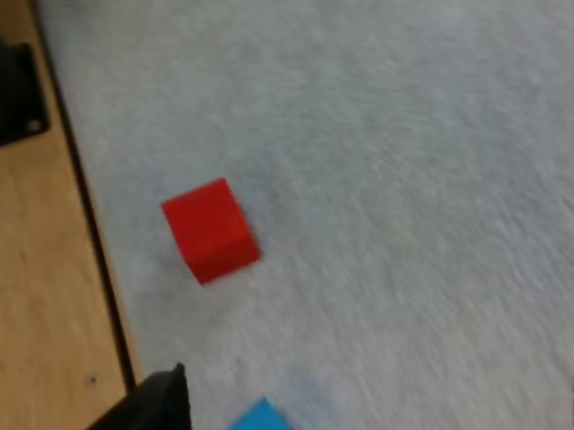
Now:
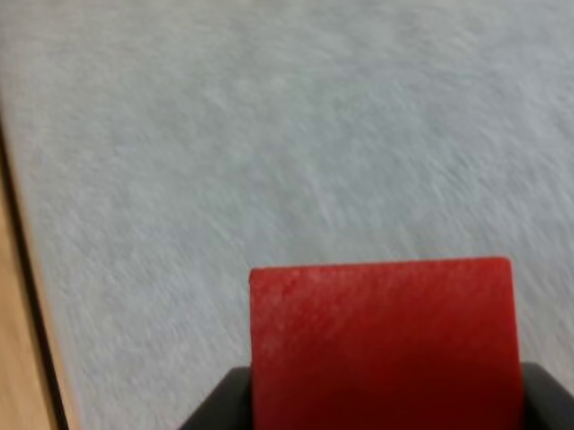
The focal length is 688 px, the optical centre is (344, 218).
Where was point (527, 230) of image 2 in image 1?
[440, 186]
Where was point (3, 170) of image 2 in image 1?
[79, 178]
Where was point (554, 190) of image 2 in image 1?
[458, 158]
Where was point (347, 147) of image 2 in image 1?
[310, 143]
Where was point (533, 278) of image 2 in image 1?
[446, 217]
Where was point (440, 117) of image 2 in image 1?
[375, 117]
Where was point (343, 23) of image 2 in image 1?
[305, 64]
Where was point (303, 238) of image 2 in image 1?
[282, 204]
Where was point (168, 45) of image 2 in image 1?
[186, 90]
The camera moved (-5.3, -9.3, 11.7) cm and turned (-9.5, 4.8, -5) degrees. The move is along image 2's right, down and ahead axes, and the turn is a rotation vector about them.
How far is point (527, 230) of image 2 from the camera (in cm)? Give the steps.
Same point in image 1: (440, 186)
Lens distortion: small
Corrected for the turn = (440, 186) rotated by (9.5, -4.8, 5) degrees = (391, 77)
Disparity in y = 77 - 230 = -153 px
Pixels from centre = 77 - 218 = -141 px
Depth = (focal length · move down - pixels from centre · move ahead) / disparity = (688 · (-9.3) - (-141) · 11.7) / (-153) = (-6398.4 - (-1649.7)) / (-153) = -4748.7 / (-153) = 31.0 cm
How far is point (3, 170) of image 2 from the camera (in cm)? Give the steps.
Same point in image 1: (79, 178)
Lens distortion: small
Corrected for the turn = (79, 178) rotated by (9.5, -4.8, 5) degrees = (12, 30)
Disparity in y = 30 - 170 = -140 px
Pixels from centre = 30 - 218 = -188 px
Depth = (focal length · move down - pixels from centre · move ahead) / disparity = (688 · (-9.3) - (-188) · 11.7) / (-140) = (-6398.4 - (-2199.6)) / (-140) = -4198.8 / (-140) = 30.0 cm
